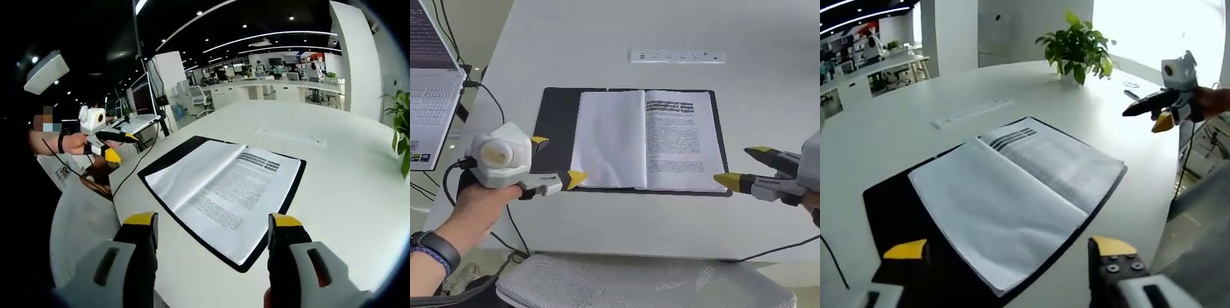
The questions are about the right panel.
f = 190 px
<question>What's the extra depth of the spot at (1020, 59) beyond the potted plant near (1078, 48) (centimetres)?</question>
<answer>218.4 cm.</answer>
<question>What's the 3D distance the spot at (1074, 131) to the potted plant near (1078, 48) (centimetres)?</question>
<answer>51.2 cm.</answer>
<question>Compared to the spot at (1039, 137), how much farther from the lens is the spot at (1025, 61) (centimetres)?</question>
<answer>245.2 cm.</answer>
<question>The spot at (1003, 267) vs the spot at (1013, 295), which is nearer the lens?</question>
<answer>The spot at (1013, 295).</answer>
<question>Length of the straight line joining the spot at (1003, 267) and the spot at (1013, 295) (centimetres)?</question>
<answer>4.0 cm.</answer>
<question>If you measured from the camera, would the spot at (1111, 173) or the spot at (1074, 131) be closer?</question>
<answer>The spot at (1111, 173).</answer>
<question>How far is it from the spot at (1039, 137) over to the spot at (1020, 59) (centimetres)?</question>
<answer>294.2 cm.</answer>
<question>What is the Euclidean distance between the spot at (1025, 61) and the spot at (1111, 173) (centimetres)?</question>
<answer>299.5 cm.</answer>
